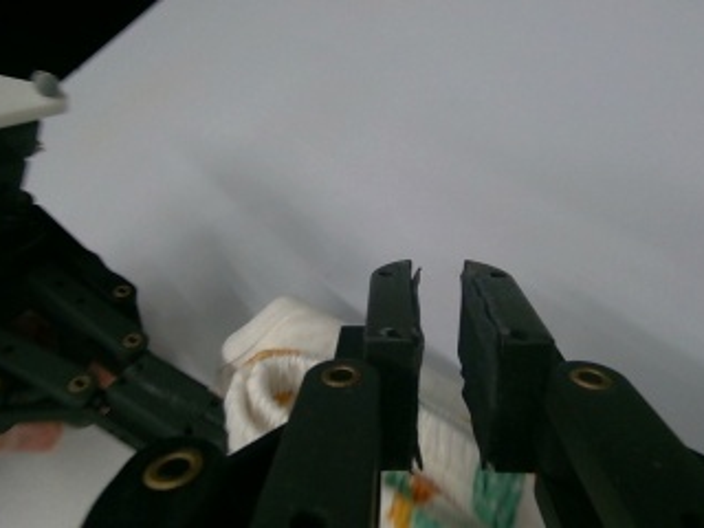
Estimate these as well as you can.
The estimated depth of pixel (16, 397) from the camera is 14.9 cm.
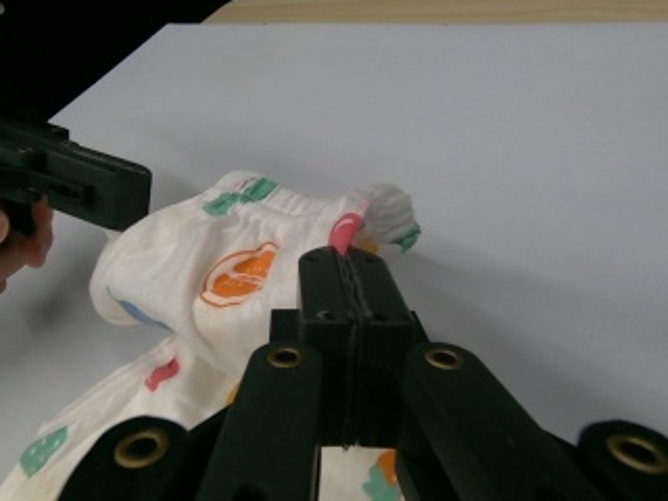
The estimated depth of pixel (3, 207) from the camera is 18.9 cm.
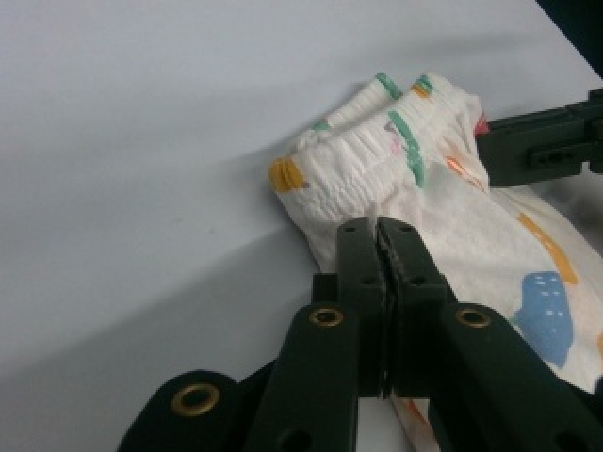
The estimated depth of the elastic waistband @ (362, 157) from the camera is 10.1 cm.
